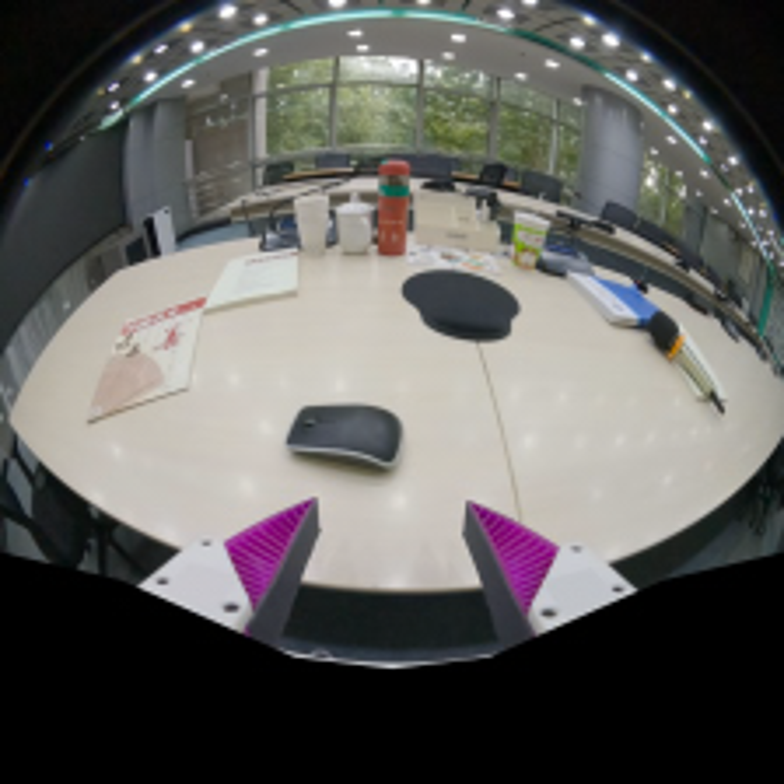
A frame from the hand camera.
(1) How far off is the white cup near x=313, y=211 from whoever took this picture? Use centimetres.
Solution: About 55.7cm
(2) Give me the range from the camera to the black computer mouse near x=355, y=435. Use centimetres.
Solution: About 26.8cm
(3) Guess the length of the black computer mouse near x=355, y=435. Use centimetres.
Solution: About 10.1cm
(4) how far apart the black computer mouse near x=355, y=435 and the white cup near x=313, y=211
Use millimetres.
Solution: About 530mm
